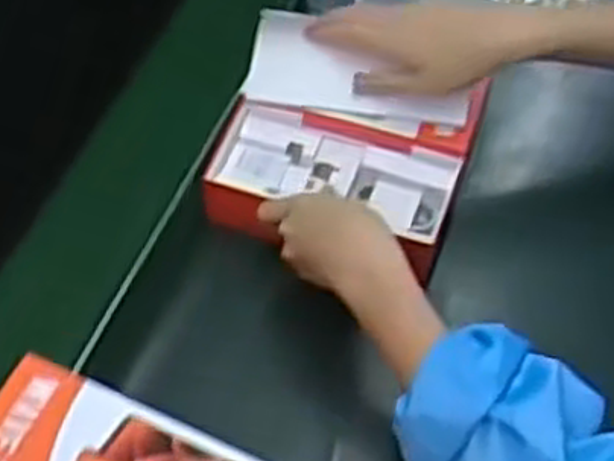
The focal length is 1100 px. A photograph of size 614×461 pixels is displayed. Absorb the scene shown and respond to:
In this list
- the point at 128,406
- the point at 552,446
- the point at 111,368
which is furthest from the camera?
the point at 111,368

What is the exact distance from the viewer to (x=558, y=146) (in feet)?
3.15

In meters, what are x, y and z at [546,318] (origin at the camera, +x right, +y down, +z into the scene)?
(0.199, 0.074, 0.928)

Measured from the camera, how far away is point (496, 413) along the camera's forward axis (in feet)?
2.20

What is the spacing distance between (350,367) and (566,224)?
26.4 cm

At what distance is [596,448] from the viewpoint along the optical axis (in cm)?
63.6

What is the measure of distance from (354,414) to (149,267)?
0.20m

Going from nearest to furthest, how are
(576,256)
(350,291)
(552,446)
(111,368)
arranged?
(552,446) → (350,291) → (111,368) → (576,256)

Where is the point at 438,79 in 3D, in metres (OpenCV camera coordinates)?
(0.097, -0.111, 0.823)

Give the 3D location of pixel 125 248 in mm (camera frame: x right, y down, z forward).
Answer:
(-143, 14, 861)

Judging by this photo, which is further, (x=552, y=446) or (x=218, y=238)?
(x=218, y=238)

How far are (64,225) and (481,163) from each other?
1.246 ft

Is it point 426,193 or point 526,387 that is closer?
point 526,387

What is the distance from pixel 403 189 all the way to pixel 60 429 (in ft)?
1.20

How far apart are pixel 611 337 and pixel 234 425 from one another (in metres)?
0.31

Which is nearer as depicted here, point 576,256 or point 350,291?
point 350,291

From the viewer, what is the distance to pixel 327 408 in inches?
30.61

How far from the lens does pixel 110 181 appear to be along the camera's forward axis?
0.91 m

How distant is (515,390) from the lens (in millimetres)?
670

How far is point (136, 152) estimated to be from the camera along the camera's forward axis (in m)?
0.93

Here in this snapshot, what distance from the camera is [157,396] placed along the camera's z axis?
0.78m

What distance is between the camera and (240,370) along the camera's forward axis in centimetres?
78.8

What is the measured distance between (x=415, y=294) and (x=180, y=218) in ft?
0.81
